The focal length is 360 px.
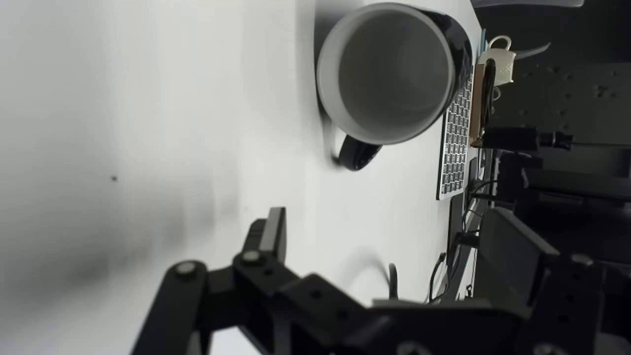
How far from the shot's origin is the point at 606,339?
0.117 meters

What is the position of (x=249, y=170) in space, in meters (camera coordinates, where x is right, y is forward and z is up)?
(-0.033, 0.183, 0.004)

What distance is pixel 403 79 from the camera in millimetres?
245

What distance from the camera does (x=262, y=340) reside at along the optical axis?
110 millimetres

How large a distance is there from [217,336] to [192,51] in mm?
129

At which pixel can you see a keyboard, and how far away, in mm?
(456, 143), 771 mm

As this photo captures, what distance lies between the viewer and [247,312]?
0.115 metres

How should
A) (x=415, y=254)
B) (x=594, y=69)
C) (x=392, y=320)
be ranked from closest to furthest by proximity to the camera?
(x=392, y=320) < (x=415, y=254) < (x=594, y=69)

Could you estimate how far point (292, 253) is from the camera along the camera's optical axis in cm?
22.5

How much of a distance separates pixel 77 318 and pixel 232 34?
0.127 metres

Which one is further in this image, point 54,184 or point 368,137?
point 368,137

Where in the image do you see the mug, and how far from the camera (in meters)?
[394, 79], 0.247 meters

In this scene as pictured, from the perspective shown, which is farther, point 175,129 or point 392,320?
point 175,129

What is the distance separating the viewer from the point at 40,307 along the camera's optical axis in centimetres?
10.7

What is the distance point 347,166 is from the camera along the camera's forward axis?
27.1 cm

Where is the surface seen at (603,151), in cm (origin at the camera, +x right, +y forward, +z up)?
(167.9, 210.9, 15.8)

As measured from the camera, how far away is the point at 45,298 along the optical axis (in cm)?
10.8

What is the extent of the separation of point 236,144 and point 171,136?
37 mm

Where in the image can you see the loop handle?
(359,154)
